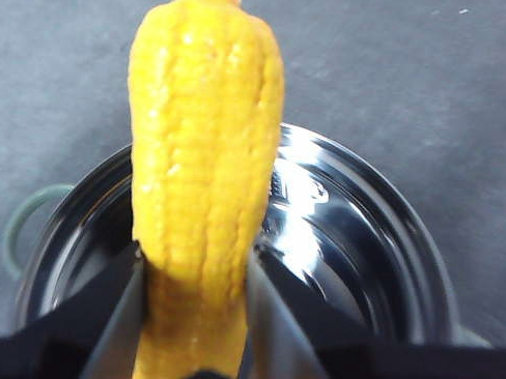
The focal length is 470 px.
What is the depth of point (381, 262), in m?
0.274
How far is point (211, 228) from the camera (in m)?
0.115
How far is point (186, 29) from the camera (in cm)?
10.5
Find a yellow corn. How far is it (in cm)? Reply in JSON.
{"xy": [205, 70], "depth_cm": 10.4}
